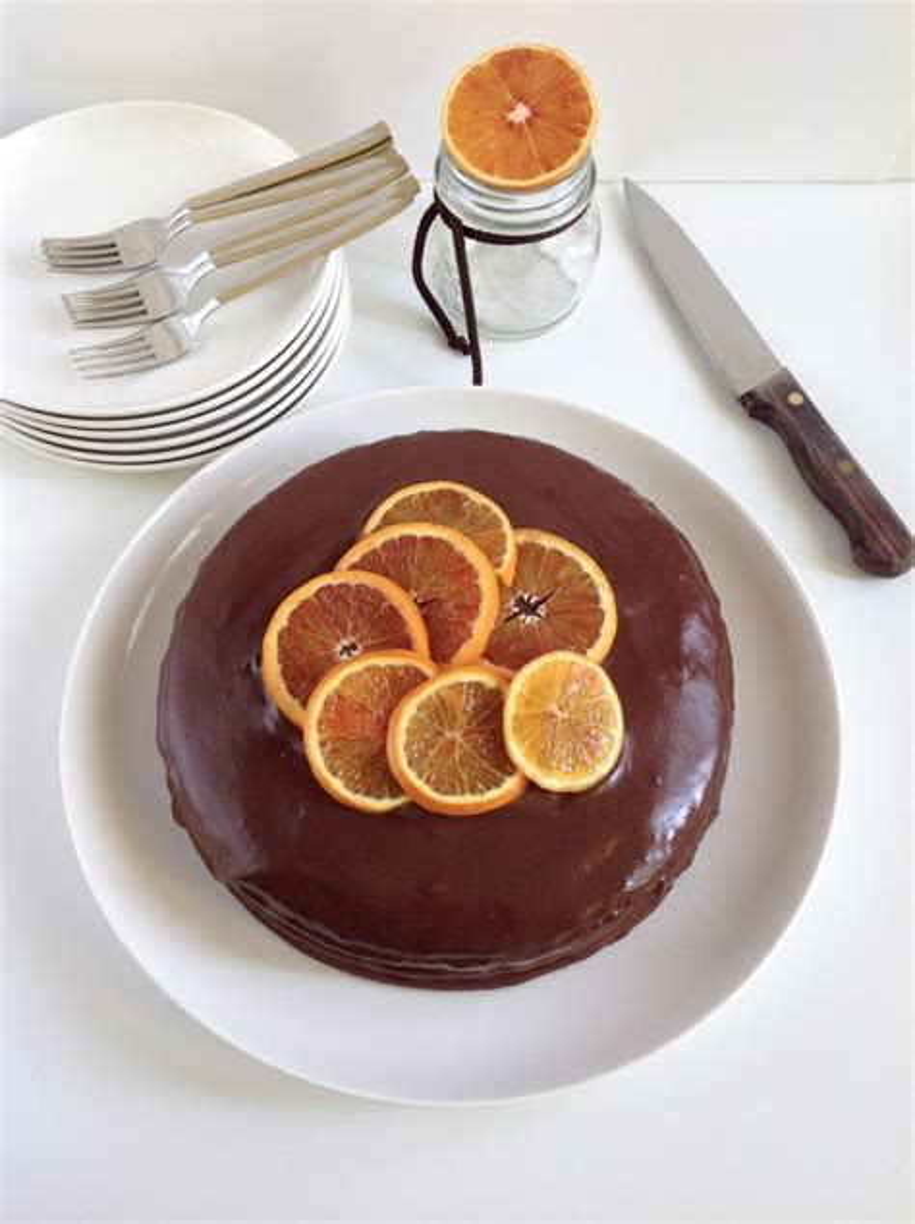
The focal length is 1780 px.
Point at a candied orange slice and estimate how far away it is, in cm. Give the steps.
Location: (334, 632)
Edges: (263, 672), (406, 593)
Size in the image = √((406 − 263)² + (672 − 593)²) = 163 px
Actual size ≈ 6.6 cm
Distance = focal length × actual size ÷ size in the image = 1780 × 6.6 ÷ 163 = 72.1 cm
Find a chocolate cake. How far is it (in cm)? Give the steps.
Location: (410, 850)
Edges: (166, 769), (730, 707)
Size in the image = √((730 − 166)² + (769 − 707)²) = 567 px
Actual size ≈ 23.3 cm
Distance = focal length × actual size ÷ size in the image = 1780 × 23.3 ÷ 567 = 73.1 cm
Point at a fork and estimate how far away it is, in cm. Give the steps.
Location: (199, 209)
Edges: (49, 267), (388, 136)
Size in the image = √((388 − 49)² + (267 − 136)²) = 363 px
Actual size ≈ 17.3 cm
Distance = focal length × actual size ÷ size in the image = 1780 × 17.3 ÷ 363 = 84.8 cm
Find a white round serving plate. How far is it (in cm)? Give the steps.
Location: (448, 1020)
Edges: (66, 800), (831, 800)
Size in the image = 831 − 66 = 765 px
Actual size ≈ 33.0 cm
Distance = focal length × actual size ÷ size in the image = 1780 × 33.0 ÷ 765 = 76.8 cm
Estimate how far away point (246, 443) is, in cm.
82.7
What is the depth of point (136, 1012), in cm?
77.3
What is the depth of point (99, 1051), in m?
0.767
